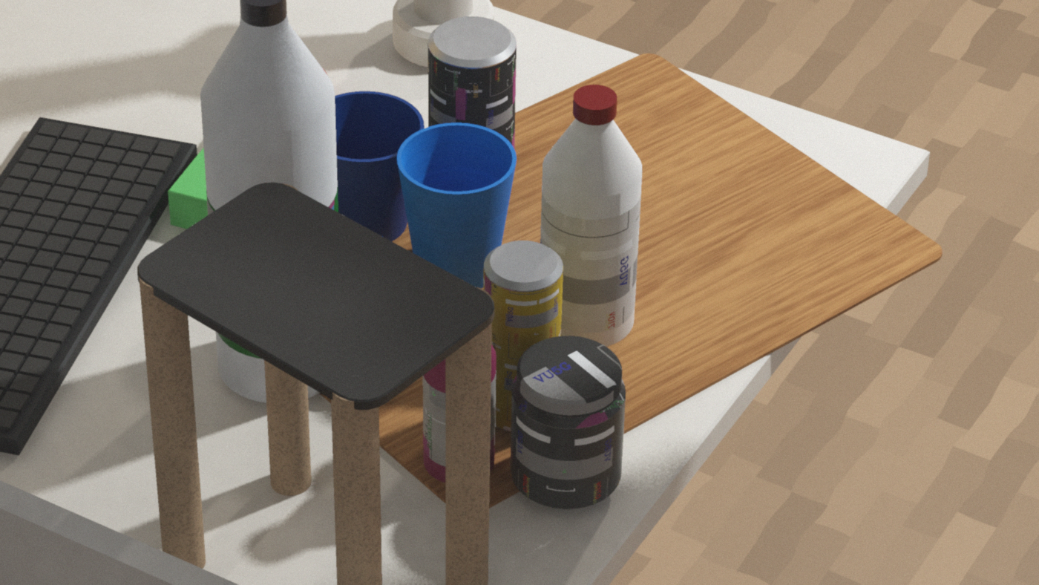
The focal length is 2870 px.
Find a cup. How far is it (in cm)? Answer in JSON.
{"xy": [456, 194], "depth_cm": 202.1}
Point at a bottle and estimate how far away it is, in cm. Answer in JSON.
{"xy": [594, 218], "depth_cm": 197.5}
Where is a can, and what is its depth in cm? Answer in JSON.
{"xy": [473, 75], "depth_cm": 211.7}
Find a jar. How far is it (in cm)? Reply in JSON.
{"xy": [567, 422], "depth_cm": 186.7}
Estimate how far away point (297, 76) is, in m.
1.85
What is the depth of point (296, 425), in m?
1.89
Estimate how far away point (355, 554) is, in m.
1.72
